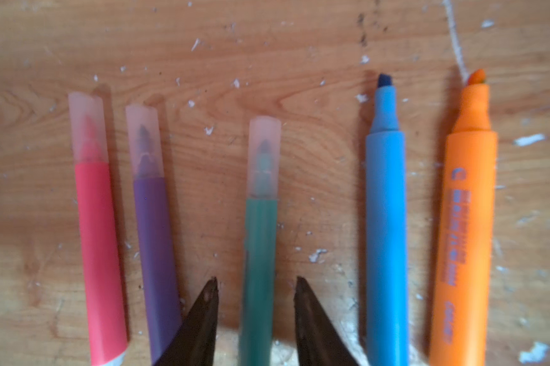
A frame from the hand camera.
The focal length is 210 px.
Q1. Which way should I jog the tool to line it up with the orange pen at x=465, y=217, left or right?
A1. For the orange pen at x=465, y=217, it's right.

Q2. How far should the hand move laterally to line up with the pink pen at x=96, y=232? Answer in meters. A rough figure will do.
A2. Roughly 0.08 meters left.

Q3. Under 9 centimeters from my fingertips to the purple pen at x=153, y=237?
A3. Yes.

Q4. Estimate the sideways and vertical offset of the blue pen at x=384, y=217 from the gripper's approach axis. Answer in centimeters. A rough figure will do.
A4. It's 6 centimeters right and 3 centimeters up.

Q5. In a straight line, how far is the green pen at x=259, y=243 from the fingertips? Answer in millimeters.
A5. About 20 millimeters from the green pen at x=259, y=243.

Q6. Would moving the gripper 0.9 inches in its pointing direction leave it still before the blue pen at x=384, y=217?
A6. No.

